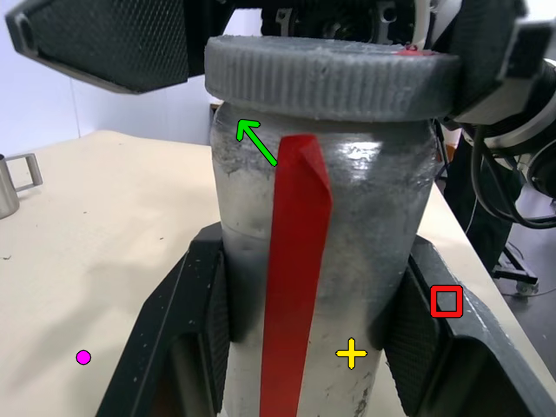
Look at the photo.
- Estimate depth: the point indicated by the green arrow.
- 0.062 m
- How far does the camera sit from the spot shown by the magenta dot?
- 0.247 m
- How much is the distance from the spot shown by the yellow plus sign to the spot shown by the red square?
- 0.023 m
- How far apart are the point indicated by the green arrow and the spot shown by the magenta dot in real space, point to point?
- 0.260 m
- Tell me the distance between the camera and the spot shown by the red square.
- 0.062 m
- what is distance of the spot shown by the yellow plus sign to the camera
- 0.073 m
